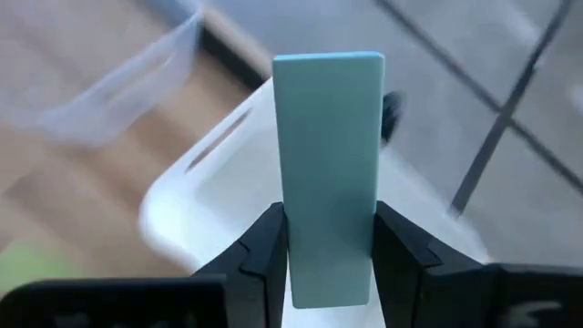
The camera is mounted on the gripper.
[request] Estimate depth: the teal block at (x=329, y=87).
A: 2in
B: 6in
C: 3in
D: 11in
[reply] C: 3in
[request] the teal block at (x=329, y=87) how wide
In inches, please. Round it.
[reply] 1in.
